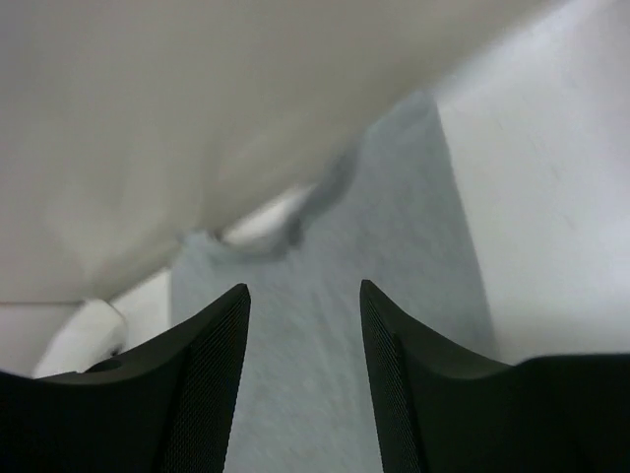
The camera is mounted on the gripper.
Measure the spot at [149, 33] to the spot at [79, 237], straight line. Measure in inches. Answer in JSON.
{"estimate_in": 13.8}
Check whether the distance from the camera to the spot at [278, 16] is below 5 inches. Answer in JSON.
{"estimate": false}
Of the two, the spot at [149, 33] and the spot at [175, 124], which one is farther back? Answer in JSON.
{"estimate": "spot at [175, 124]"}
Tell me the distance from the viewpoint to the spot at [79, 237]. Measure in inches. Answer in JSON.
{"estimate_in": 18.8}
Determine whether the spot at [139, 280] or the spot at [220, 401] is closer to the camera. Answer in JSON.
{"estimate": "spot at [220, 401]"}
